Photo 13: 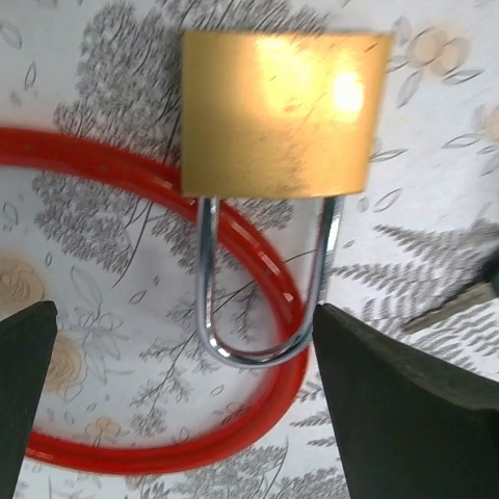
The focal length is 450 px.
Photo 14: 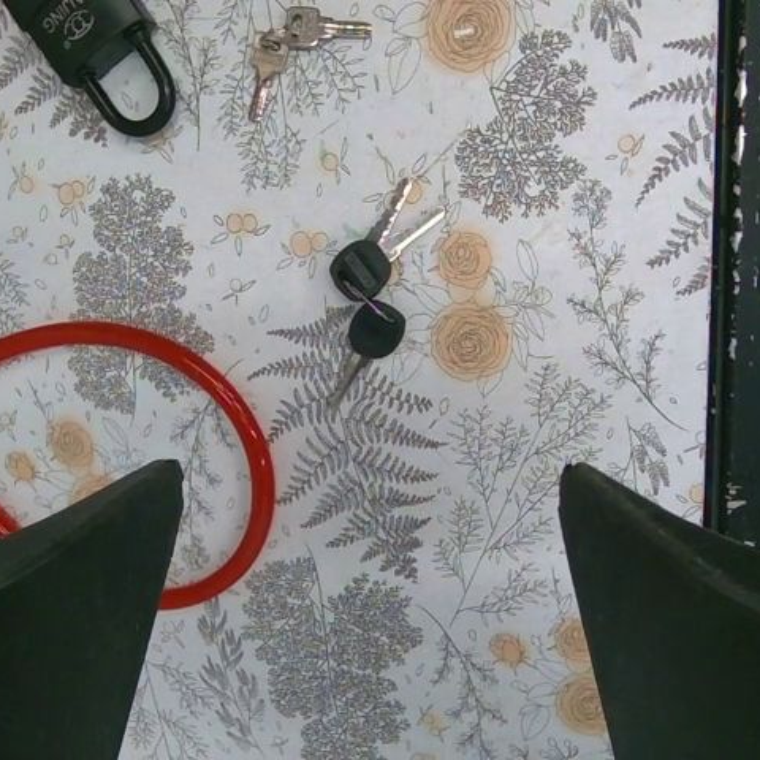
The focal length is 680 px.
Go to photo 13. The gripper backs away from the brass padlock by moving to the left.
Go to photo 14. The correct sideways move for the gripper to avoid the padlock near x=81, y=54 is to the right.
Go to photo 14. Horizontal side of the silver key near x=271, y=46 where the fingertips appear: right
